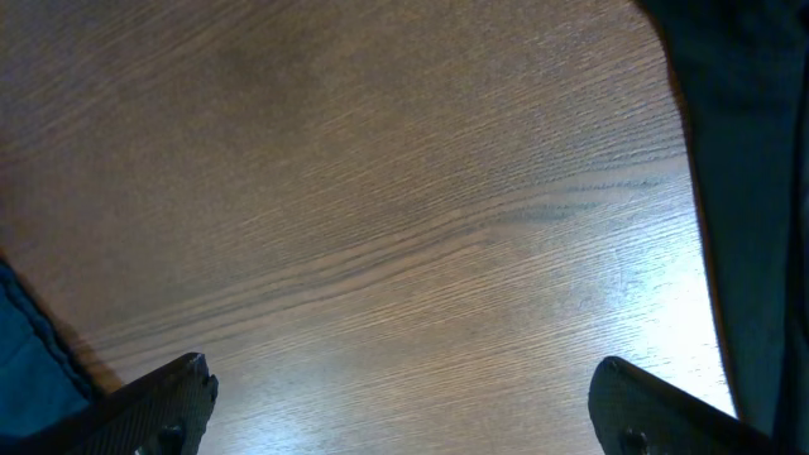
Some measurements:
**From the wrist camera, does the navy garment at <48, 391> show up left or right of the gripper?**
Left.

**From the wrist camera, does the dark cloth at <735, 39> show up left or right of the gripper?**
Right.

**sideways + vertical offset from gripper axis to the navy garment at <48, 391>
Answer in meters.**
0.287 m to the left and 0.188 m down.

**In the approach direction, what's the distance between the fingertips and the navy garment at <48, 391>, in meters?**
0.170 m.

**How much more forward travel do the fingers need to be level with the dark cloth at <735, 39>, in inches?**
5.7 in.

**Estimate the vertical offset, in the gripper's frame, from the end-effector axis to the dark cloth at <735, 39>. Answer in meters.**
0.071 m up.

